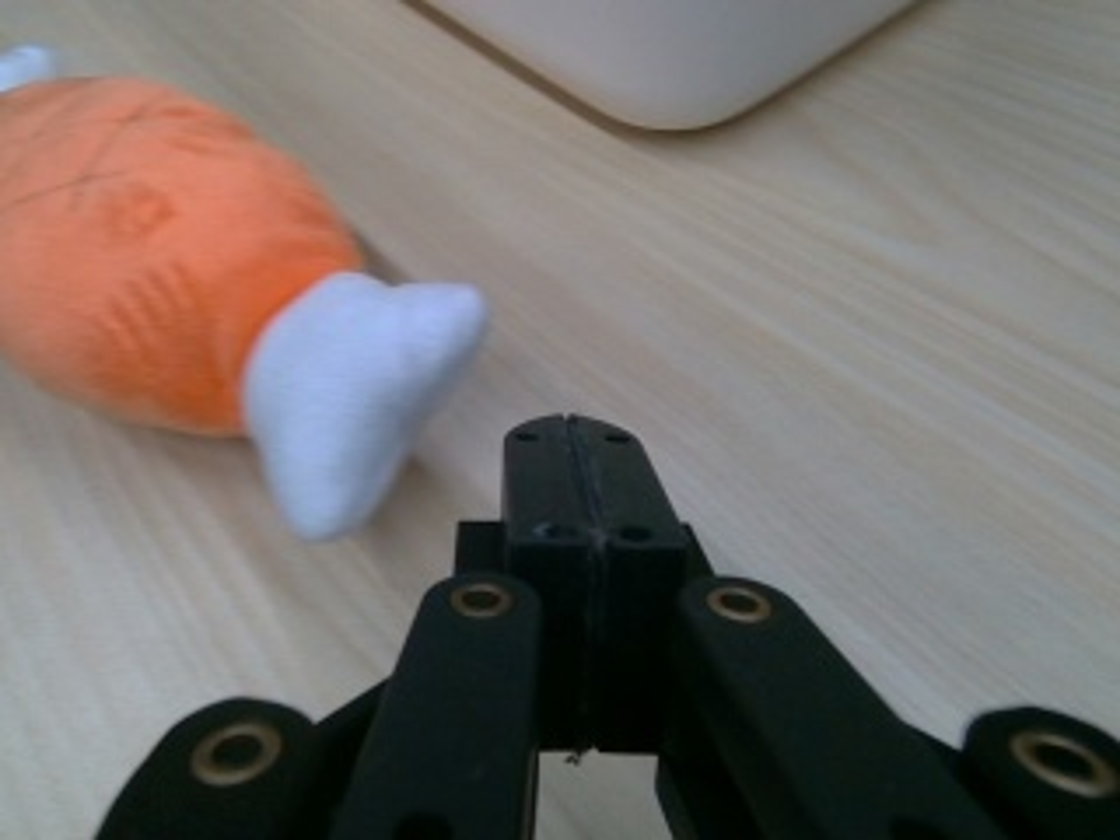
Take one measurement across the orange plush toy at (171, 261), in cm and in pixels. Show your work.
True span ≈ 6.4 cm
Edges: (82, 402), (250, 139)
Span in pixels = sqrt((250 - 82)^2 + (402 - 139)^2) = 312 px
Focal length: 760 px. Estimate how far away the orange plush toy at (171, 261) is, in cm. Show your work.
Depth = focal length * true span / span in pixels = 760 * 6.4 / 312 = 15.6 cm
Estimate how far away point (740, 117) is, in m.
0.216
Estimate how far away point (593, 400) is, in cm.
17.1
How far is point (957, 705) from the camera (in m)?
0.132
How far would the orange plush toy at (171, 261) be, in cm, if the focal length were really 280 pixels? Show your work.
Depth = focal length * true span / span in pixels = 280 * 6.4 / 312 = 5.7 cm
